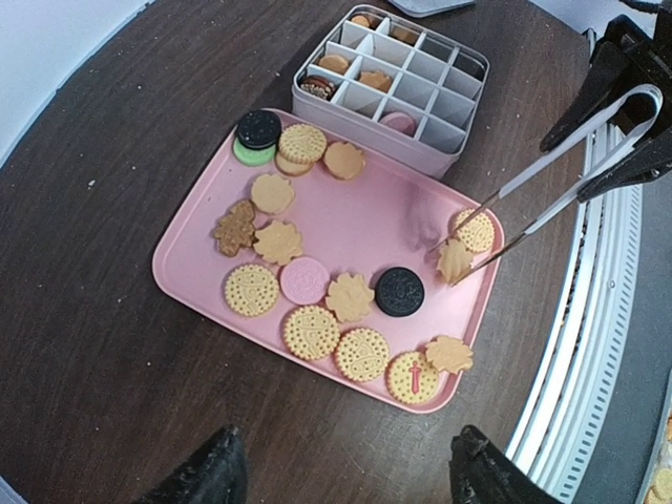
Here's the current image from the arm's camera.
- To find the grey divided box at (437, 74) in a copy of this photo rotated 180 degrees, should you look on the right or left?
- left
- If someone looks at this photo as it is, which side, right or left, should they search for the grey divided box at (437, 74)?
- right
